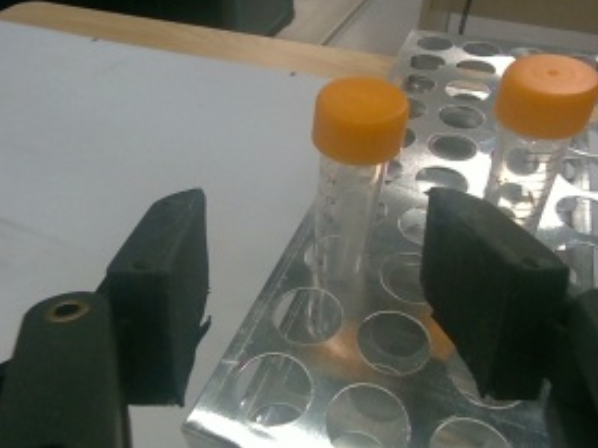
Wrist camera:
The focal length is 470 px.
<question>How far is the spot at pixel (557, 333) from me, looking through this camera? Answer in a sentence.</question>
<answer>The distance from the camera to the spot at pixel (557, 333) is 0.074 metres.</answer>
<question>How far is the spot at pixel (157, 16) from me, looking through this camera? Answer in a sentence.</question>
<answer>The distance from the camera to the spot at pixel (157, 16) is 1.402 metres.</answer>
<question>How far is the spot at pixel (277, 233) from me, looking through this camera? Answer in a sentence.</question>
<answer>The distance from the camera to the spot at pixel (277, 233) is 0.255 metres.</answer>
<question>How far is the spot at pixel (549, 314) from me, looking through this camera? Answer in a sentence.</question>
<answer>The distance from the camera to the spot at pixel (549, 314) is 0.075 metres.</answer>
